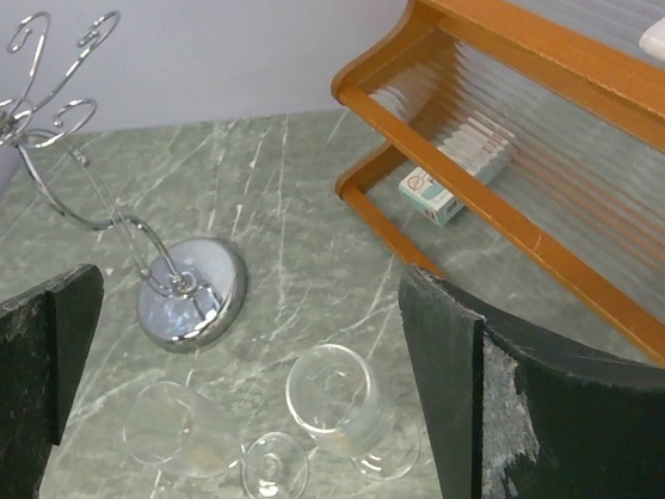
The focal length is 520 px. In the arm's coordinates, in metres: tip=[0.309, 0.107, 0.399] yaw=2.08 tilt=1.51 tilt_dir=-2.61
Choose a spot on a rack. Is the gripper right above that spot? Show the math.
Rack: at (482, 54)
Where the gripper would land: (427, 485)
Gap right in the image ≈ 0.130 m
Gap up in the image ≈ 0.334 m
Image right, in the arm's axes = (cos(yaw), sin(yaw)) = (cos(2.08), sin(2.08)) = (-0.487, 0.873)
Image up, in the arm's axes = (-sin(yaw), cos(yaw)) = (-0.873, -0.487)
Move = gap right × image right + gap up × image up = 0.130 × (-0.487, 0.873) + 0.334 × (-0.873, -0.487) = (-0.355, -0.049) m
Goal = tip + move = (0.309, 0.107) + (-0.355, -0.049) = (-0.046, 0.058) m
Length of the move = √((-0.355)² + (-0.049)²) = 0.358 m
Lined up (within 0.02 m)? 0.358 ≥ 0.02, so no
